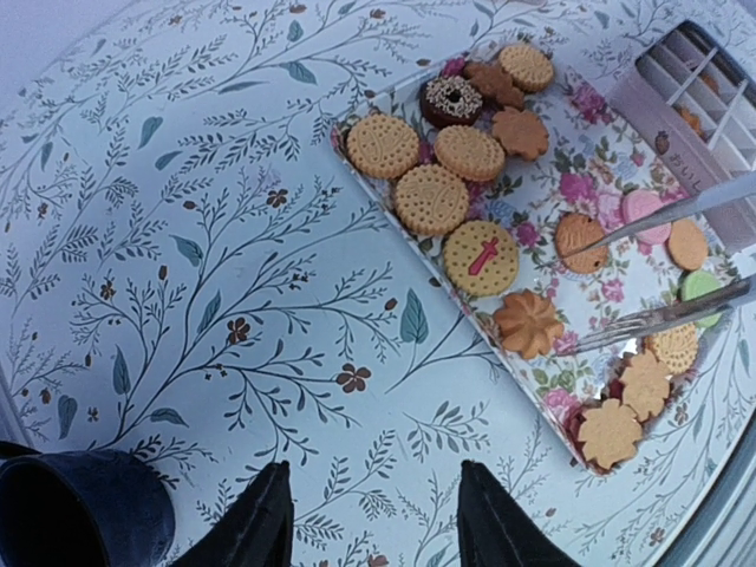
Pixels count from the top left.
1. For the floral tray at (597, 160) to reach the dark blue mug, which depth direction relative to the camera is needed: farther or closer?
Closer.
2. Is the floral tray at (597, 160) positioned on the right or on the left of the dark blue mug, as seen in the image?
Right.
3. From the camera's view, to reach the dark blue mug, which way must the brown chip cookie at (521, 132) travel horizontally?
Left.
